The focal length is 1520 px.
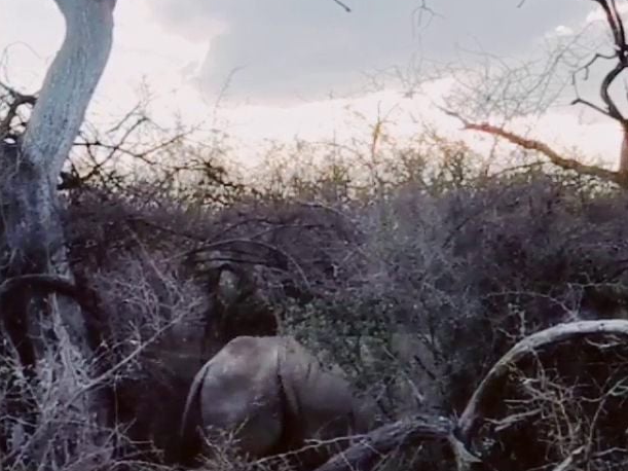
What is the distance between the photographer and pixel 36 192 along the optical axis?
35.9 ft

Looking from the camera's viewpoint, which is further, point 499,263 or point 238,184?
point 238,184

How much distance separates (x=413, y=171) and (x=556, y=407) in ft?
15.6

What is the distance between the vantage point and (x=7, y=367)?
8.75 meters

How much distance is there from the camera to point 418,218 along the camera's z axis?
861 cm

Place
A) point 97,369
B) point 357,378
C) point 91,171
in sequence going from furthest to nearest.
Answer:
point 91,171, point 97,369, point 357,378

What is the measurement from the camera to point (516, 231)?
27.5 ft

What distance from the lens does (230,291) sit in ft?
34.4

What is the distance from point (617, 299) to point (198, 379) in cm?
277

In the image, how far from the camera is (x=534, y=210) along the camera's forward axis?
8.97 m

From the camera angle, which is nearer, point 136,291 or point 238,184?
point 136,291

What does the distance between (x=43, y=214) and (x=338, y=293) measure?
338 cm

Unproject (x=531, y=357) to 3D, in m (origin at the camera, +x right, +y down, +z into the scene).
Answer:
(1.01, 0.57, 6.99)

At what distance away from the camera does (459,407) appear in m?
7.57

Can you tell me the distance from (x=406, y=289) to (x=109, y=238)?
370cm

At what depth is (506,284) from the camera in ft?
26.1

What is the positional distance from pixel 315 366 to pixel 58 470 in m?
2.25

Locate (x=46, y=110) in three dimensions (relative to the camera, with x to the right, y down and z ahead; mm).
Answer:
(-1964, -912, 11427)

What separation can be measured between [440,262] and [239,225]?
291 cm

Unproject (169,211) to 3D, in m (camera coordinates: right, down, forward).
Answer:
(-1.06, -0.17, 11.24)

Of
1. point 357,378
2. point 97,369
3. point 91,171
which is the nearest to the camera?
point 357,378

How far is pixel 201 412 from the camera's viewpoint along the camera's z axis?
9040mm
